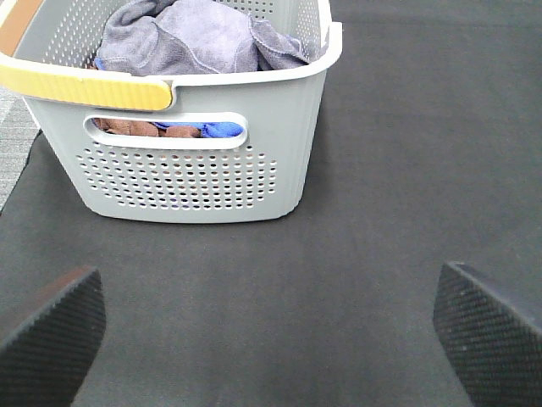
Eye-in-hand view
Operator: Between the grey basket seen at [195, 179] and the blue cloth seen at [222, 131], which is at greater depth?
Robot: The blue cloth.
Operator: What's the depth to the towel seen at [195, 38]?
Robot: 500 millimetres.
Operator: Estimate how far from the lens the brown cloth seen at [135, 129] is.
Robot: 432 millimetres.
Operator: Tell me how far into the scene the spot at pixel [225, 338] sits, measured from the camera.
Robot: 359 millimetres.
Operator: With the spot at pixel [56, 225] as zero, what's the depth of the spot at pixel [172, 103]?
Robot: -139 millimetres.
